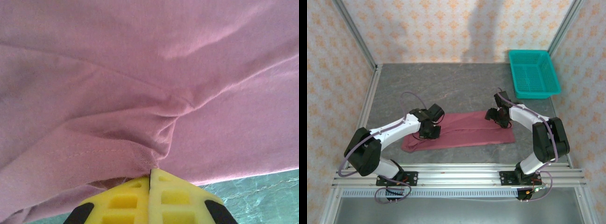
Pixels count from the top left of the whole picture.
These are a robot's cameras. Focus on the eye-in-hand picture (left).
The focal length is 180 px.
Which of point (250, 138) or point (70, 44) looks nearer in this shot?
point (70, 44)

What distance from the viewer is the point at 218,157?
0.137 meters

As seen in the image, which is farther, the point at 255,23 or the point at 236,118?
the point at 236,118

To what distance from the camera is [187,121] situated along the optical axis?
0.128 metres

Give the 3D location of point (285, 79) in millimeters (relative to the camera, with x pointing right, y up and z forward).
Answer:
(95, 23, 124)

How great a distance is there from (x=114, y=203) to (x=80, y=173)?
0.060 metres

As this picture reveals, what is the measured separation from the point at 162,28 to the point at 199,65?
0.032 meters

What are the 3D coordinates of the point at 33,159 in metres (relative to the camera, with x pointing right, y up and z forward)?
(-0.078, -0.032, 0.123)

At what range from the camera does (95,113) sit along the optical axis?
11.9 cm

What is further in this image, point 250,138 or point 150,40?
point 250,138

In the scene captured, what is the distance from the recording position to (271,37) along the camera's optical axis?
113 millimetres

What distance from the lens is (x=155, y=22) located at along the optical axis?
0.343ft

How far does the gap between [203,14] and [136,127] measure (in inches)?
3.06

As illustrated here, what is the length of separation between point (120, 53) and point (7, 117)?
8.5 cm

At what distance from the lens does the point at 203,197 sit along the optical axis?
67mm

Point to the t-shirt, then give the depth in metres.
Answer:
[149,93], 0.116 metres

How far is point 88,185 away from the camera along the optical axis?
0.136 metres

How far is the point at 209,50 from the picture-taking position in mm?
112
